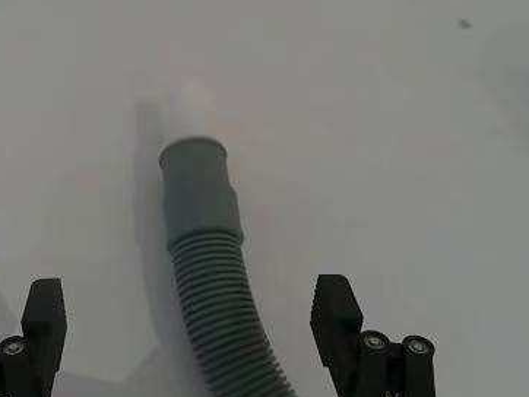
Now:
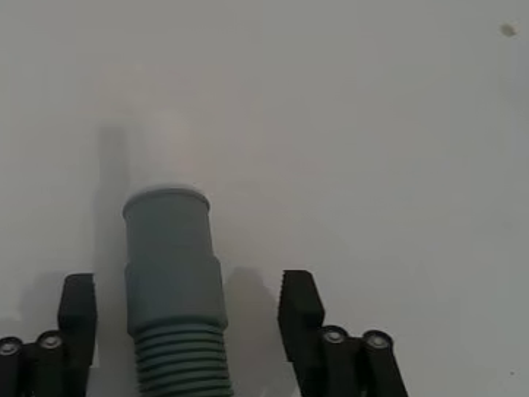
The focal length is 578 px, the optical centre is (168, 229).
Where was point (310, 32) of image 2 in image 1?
[303, 29]
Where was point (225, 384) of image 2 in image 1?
[243, 271]
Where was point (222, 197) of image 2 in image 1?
[235, 155]
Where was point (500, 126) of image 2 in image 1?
[459, 100]
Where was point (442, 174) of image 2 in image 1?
[412, 137]
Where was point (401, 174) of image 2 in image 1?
[378, 137]
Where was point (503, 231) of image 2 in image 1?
[462, 180]
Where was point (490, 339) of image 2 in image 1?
[452, 260]
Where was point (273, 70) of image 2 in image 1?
[274, 59]
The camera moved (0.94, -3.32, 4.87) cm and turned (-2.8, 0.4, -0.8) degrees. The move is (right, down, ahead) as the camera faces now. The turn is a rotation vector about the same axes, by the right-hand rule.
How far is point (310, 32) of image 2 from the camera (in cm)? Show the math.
Same point in image 1: (303, 29)
Lens distortion: small
With the camera's turn undone = (303, 29) rotated by (2.8, -0.4, 0.8) degrees = (304, -1)
Shift in y = -1 − 32 = -33 px
Pixels from centre = -1 − 229 = -230 px
Depth = (focal length × move down − pixels from centre × move ahead) ÷ shift = (578 × (-3.32) − (-230) × 4.87) ÷ (-33) = (-1918.96 − (-1120.1)) ÷ (-33) = -798.86 ÷ (-33) = 24.2 cm
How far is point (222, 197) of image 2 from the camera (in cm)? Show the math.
Same point in image 1: (235, 155)
Lens distortion: small
With the camera's turn undone = (235, 155) rotated by (2.8, -0.4, 0.8) degrees = (233, 127)
Shift in y = 127 − 197 = -70 px
Pixels from centre = 127 − 229 = -102 px
Depth = (focal length × move down − pixels from centre × move ahead) ÷ shift = (578 × (-3.32) − (-102) × 4.87) ÷ (-70) = (-1918.96 − (-496.74)) ÷ (-70) = -1422.22 ÷ (-70) = 20.3 cm
